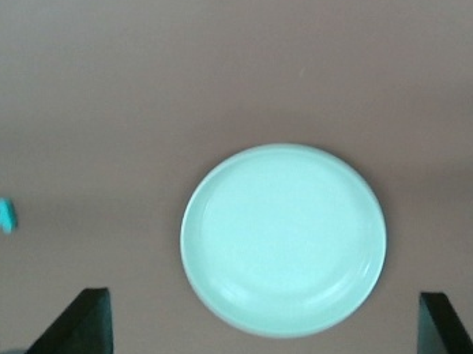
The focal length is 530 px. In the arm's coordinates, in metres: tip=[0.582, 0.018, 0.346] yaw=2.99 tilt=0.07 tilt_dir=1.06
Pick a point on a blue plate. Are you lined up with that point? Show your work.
Blue plate: pixel (284, 229)
Going straight down, the gripper lands at: (298, 110)
Offset right in the picture ≈ -0.015 m
Offset up in the picture ≈ -0.121 m
Picture right, in the arm's axes = (cos(yaw), sin(yaw)) = (cos(2.99), sin(2.99)) = (-0.989, 0.151)
Picture up, in the arm's axes = (-sin(yaw), cos(yaw)) = (-0.151, -0.989)
Move = offset right · picture right + offset up · picture up = -0.015 · (-0.989, 0.151) + (-0.121) · (-0.151, -0.989) = (0.033, 0.117) m
New position = tip + move = (0.582, 0.018) + (0.033, 0.117) = (0.615, 0.135) m
Length of the move = √(0.033² + 0.117²) = 0.122 m
Lined up (within 0.02 m)? 0.122 ≥ 0.02, so no
